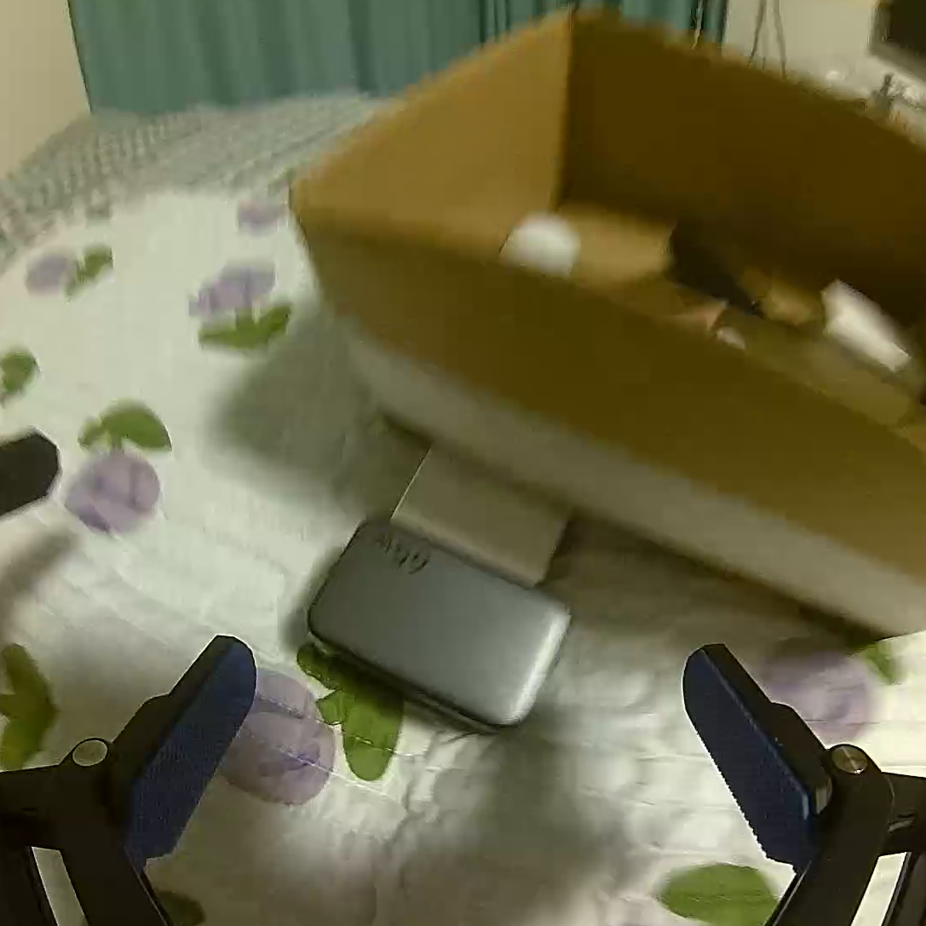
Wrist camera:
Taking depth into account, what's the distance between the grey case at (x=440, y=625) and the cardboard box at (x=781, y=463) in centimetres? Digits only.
9.3
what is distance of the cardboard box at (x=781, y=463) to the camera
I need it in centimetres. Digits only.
9.6
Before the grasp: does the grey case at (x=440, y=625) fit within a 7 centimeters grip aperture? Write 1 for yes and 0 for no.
1
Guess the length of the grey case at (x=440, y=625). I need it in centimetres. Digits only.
6.6
